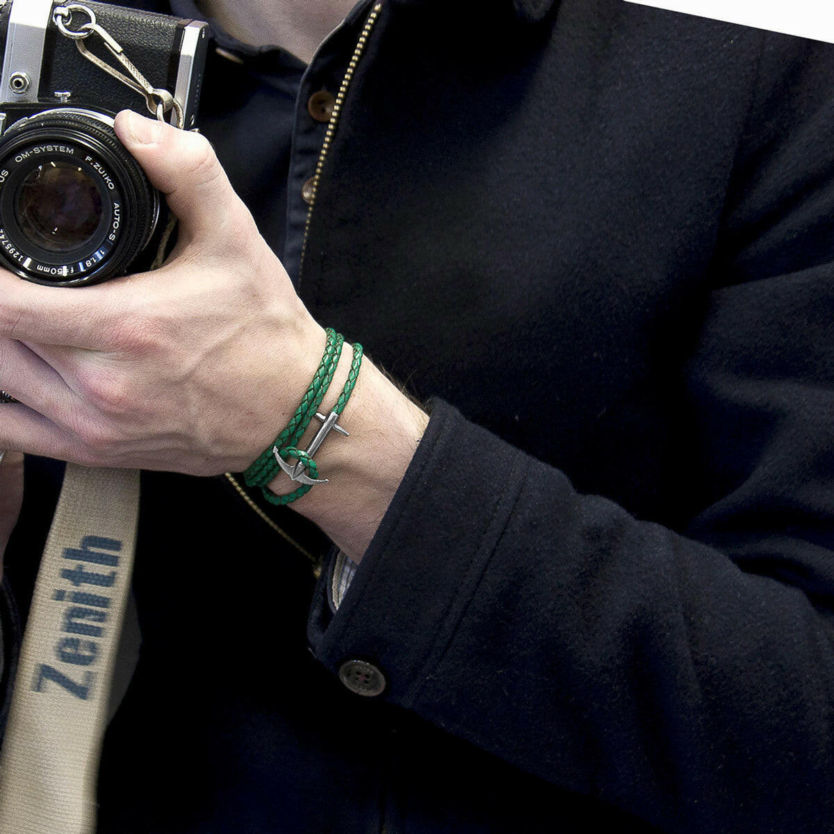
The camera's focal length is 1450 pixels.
distance camera the green braided bracelet at pixel x=304, y=455
Tell me briefly.
Approximately 52.3 cm.

How much distance separates the camera from point x=810, y=649? Tell me briefly.
Close to 53.1 cm.

What distance is the silver anchor charm at pixel x=311, y=450 from the camera at? Tell me briefly.
Estimated at 52.6 cm.

What's the range from the camera to point x=341, y=397? Tell me briefly.
About 52.5 cm.

